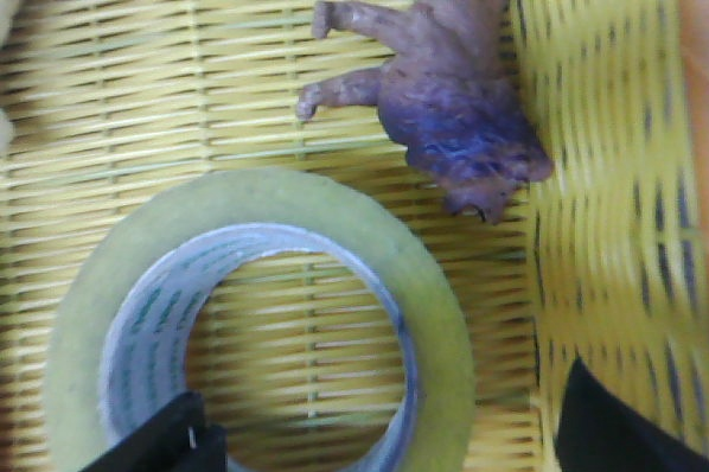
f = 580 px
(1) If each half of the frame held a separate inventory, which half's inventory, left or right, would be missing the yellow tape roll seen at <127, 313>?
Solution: right
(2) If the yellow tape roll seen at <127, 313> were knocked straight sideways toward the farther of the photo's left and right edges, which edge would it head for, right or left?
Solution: right
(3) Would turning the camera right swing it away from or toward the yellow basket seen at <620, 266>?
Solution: toward
